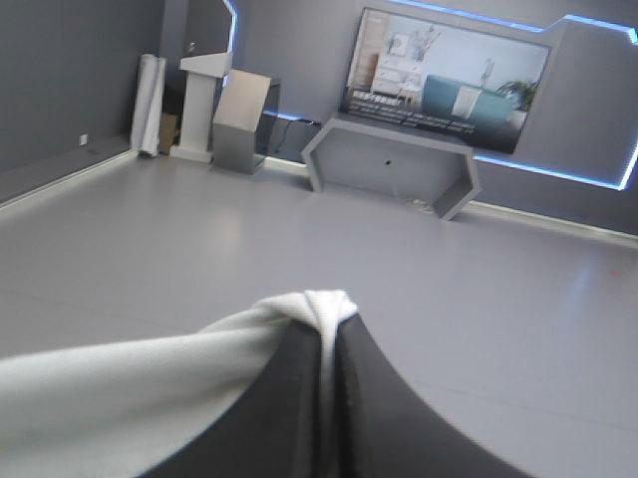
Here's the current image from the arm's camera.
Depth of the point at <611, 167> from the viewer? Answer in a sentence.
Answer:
Measured from the camera, the point at <611, 167> is 303.6 cm away.
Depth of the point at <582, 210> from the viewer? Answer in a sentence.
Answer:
Measured from the camera, the point at <582, 210> is 316.8 cm away.
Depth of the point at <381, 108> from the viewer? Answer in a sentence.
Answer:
Measured from the camera, the point at <381, 108> is 294.8 cm away.
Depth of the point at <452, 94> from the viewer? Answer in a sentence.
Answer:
Measured from the camera, the point at <452, 94> is 290.9 cm away.
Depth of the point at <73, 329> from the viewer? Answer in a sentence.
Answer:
Measured from the camera, the point at <73, 329> is 104.5 cm away.
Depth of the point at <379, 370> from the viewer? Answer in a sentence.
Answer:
Measured from the camera, the point at <379, 370> is 8.9 cm away.
